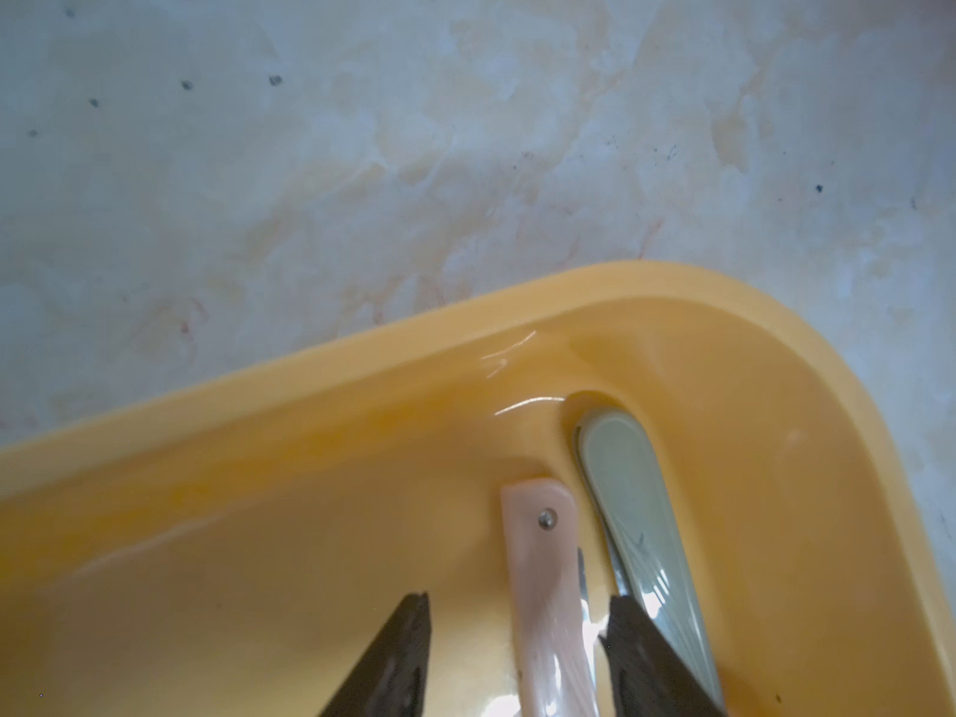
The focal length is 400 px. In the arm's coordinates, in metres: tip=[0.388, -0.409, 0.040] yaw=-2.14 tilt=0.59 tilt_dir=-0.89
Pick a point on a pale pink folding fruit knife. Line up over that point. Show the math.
Pale pink folding fruit knife: pixel (540, 545)
Where the gripper would land: (495, 584)
Gap right in the image ~ 0.009 m
Gap up in the image ~ 0.010 m
Image right, in the arm's axes = (cos(yaw), sin(yaw)) = (cos(-2.14), sin(-2.14)) = (-0.539, -0.842)
Image up, in the arm's axes = (-sin(yaw), cos(yaw)) = (0.842, -0.539)
Move = gap right * image right + gap up * image up = 0.009 * (-0.539, -0.842) + 0.010 * (0.842, -0.539) = (0.004, -0.013) m
Goal = tip + move = (0.388, -0.409) + (0.004, -0.013) = (0.392, -0.422) m
Length of the move = sqrt(0.004**2 + (-0.013)**2) = 0.014 m
Lined up already (within 0.02 m)? 0.014 < 0.02, so yes
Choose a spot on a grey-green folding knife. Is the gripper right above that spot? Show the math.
Grey-green folding knife: pixel (634, 496)
Where the gripper would land: (495, 584)
Gap right in the image ~ 0.035 m
Gap up in the image ~ 0.019 m
Image right, in the arm's axes = (cos(yaw), sin(yaw)) = (cos(-2.14), sin(-2.14)) = (-0.539, -0.842)
Image up, in the arm's axes = (-sin(yaw), cos(yaw)) = (0.842, -0.539)
Move = gap right * image right + gap up * image up = 0.035 * (-0.539, -0.842) + 0.019 * (0.842, -0.539) = (-0.003, -0.040) m
Goal = tip + move = (0.388, -0.409) + (-0.003, -0.040) = (0.385, -0.449) m
Length of the move = sqrt((-0.003)**2 + (-0.040)**2) = 0.040 m
Lined up (within 0.02 m)? 0.040 >= 0.02, so no
